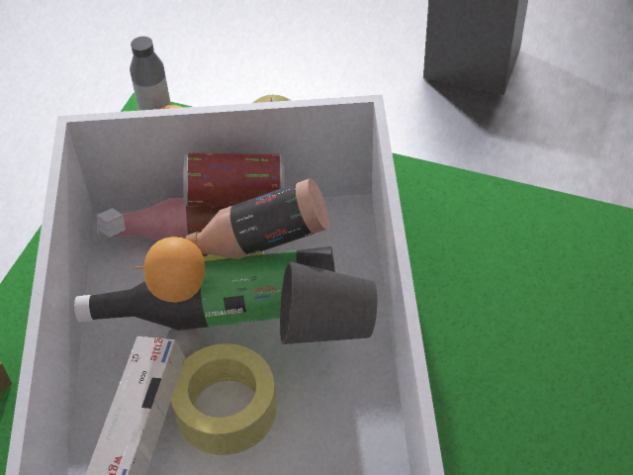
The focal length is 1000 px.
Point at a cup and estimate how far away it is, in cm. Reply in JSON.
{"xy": [325, 306], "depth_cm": 103.6}
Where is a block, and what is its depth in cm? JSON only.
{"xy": [111, 222], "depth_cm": 123.7}
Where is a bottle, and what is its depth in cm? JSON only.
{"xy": [216, 297], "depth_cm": 111.5}
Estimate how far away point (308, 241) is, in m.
1.299
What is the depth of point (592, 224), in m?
1.309
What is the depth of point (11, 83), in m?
2.554
